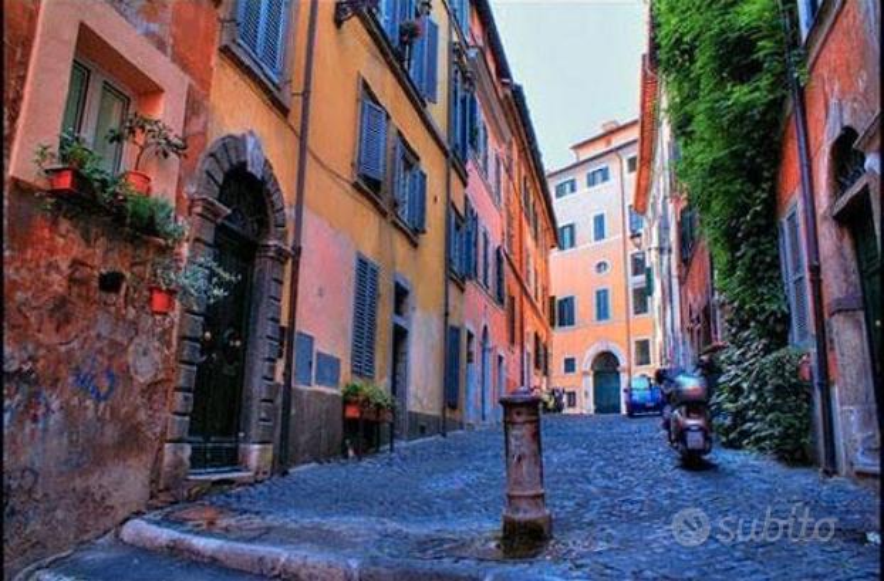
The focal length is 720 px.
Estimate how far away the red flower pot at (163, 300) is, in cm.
541.8
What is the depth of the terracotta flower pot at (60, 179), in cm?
434.8
